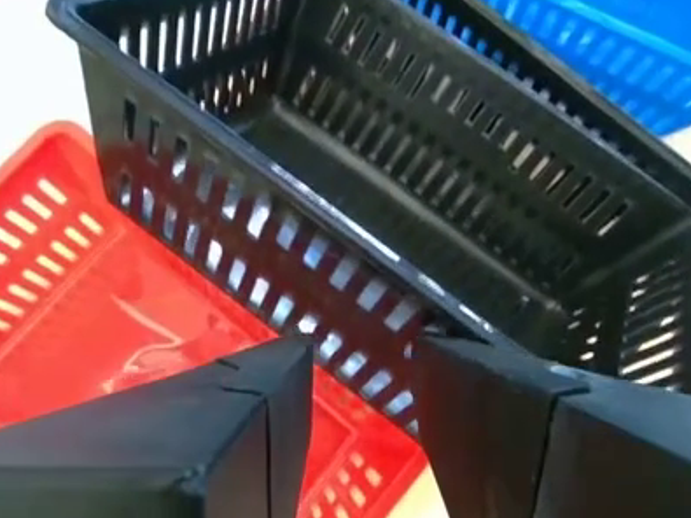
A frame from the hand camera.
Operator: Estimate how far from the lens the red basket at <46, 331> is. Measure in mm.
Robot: 217 mm.
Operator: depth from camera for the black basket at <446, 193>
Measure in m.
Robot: 0.226 m.
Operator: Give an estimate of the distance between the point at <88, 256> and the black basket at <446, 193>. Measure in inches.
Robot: 5.8 in.
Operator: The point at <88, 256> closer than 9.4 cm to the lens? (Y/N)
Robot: N.
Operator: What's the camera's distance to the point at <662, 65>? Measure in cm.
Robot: 19.7 cm.
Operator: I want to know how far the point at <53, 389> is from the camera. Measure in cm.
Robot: 21.1 cm.
